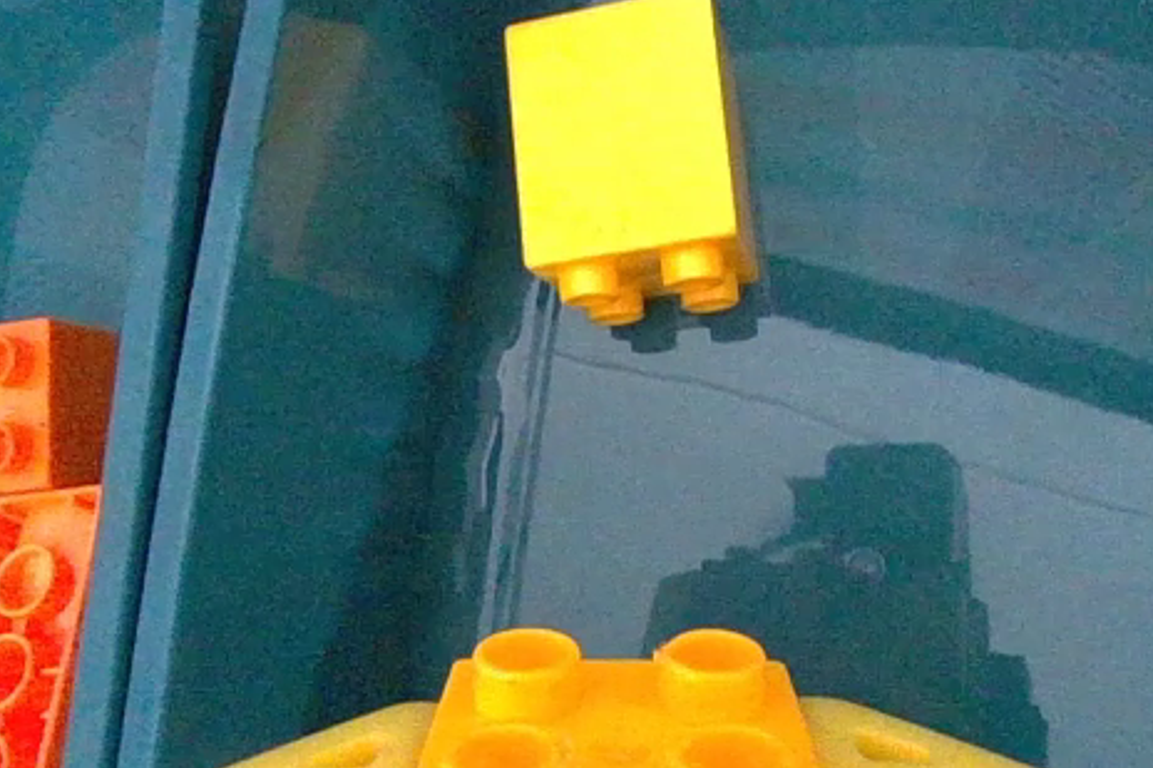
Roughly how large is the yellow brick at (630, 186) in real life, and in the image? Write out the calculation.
True size ≈ 4.4 cm
Edges: (606, 5), (645, 296)
Apparent size = √((645 - 606)² + (296 - 5)²) = 294 px
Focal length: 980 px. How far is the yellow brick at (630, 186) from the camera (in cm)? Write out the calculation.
Distance from the camera = focal length · true size / apparent size = 980 · 4.4 / 294 = 14.7 cm
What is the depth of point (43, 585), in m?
0.172
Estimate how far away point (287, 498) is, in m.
0.132
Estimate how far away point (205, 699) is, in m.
0.121
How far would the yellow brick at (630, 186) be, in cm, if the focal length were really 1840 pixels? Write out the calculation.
Distance from the camera = focal length · true size / apparent size = 1840 · 4.4 / 294 = 27.5 cm
